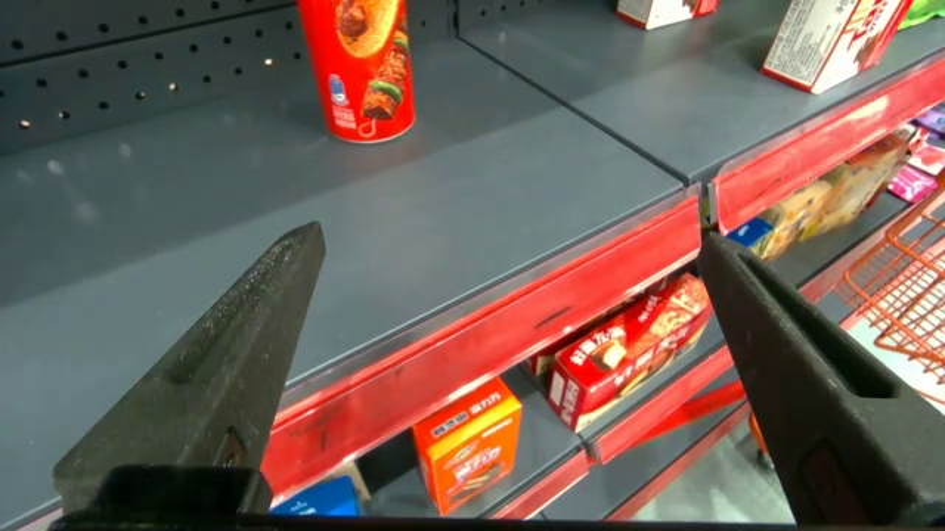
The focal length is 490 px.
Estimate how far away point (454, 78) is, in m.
0.418
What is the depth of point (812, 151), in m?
0.373
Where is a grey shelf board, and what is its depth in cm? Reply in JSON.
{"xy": [443, 192], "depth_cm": 31.4}
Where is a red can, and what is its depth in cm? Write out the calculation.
Position in the image: (356, 67)
Endpoints: (314, 73), (410, 65)
Apparent size = √((410 − 314)² + (73 − 65)²) = 96 px
Real size ≈ 6.3 cm
Distance from the camera = focal length × real size / apparent size = 490 × 6.3 / 96 = 32.2 cm
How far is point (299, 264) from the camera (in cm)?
11.1
